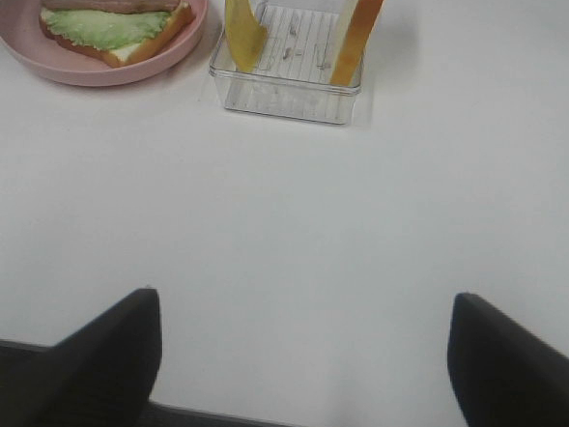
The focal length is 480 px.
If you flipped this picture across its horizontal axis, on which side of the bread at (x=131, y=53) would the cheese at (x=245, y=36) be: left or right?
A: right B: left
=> A
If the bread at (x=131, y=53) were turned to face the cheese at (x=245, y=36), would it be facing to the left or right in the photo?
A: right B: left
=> A
